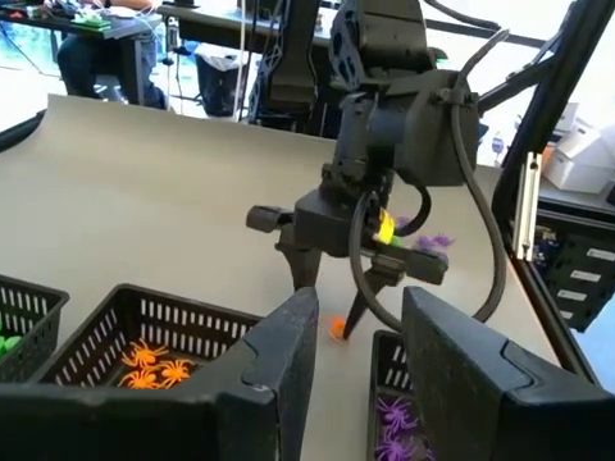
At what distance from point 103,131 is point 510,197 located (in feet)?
2.107

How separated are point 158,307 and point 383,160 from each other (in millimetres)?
211

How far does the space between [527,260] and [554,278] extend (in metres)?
0.174

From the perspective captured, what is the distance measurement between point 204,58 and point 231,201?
2.539 meters

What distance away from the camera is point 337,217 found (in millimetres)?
319

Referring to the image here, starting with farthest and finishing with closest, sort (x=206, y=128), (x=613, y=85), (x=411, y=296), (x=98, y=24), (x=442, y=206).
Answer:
1. (x=613, y=85)
2. (x=98, y=24)
3. (x=206, y=128)
4. (x=442, y=206)
5. (x=411, y=296)

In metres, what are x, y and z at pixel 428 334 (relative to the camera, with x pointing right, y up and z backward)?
(0.024, -0.021, -0.083)

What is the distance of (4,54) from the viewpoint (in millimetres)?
2998

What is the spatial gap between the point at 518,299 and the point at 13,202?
60.0 cm

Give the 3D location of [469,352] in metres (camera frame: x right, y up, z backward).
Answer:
(0.027, -0.020, -0.069)

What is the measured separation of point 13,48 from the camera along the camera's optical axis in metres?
2.941

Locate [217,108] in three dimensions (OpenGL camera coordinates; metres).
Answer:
(-0.633, 0.857, -2.910)

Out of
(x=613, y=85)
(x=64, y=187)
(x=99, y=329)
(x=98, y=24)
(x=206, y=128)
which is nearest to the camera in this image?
(x=99, y=329)

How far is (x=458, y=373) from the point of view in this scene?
0.070 m

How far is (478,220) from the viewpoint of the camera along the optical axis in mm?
630

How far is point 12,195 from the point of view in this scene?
0.488 metres

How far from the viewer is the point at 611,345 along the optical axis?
1.704 m

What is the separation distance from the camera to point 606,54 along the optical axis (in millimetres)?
2735

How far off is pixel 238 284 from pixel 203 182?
0.217 meters

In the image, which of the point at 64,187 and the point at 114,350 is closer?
the point at 114,350

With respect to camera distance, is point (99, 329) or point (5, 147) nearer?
point (99, 329)

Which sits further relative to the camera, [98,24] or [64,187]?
[98,24]

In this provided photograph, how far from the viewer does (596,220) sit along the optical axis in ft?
2.173
